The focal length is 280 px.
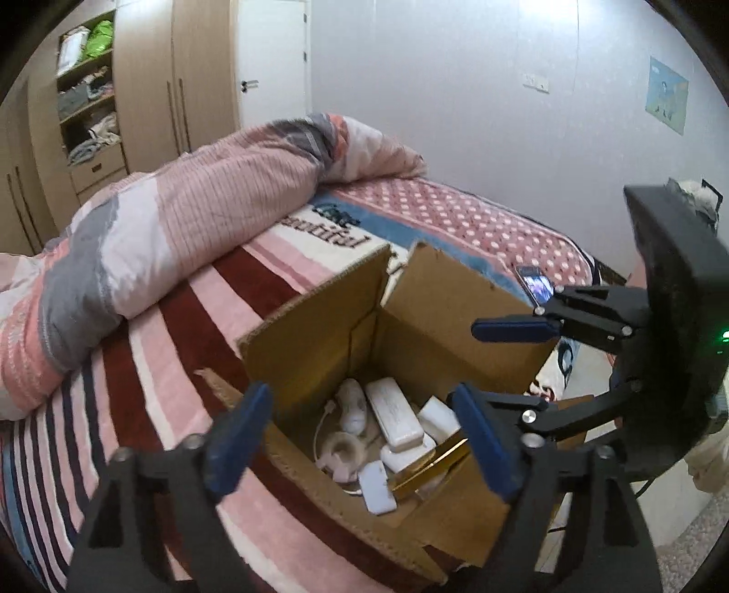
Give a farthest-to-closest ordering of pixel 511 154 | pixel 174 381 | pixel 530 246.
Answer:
pixel 511 154 → pixel 530 246 → pixel 174 381

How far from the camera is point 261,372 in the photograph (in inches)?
6.63

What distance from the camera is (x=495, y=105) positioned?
1.31 meters

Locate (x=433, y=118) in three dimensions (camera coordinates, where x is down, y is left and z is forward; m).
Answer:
(-1.406, -0.515, 1.666)

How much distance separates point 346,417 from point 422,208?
1.796ft

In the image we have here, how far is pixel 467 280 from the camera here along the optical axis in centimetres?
21.8

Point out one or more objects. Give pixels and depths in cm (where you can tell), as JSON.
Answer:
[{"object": "white dispenser", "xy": [340, 452], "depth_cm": 25.4}, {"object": "open cardboard box", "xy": [438, 315], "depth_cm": 23.0}, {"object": "gold strip", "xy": [431, 463]}, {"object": "long white case", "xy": [394, 418], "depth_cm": 25.6}]

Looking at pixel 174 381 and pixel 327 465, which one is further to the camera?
pixel 174 381

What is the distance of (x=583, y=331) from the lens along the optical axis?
131 millimetres

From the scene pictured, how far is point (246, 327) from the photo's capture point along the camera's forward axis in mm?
376

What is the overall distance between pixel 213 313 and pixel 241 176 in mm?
307

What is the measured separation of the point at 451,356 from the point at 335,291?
4.62 inches

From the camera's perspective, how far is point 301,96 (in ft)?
7.33

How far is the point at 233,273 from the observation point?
18.68 inches

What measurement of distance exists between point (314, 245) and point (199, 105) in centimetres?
175.7

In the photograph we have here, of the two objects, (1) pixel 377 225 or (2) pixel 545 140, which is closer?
(1) pixel 377 225

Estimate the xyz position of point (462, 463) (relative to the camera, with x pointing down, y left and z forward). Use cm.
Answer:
(15.1, -9.6, 23.2)

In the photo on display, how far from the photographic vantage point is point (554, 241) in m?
0.56
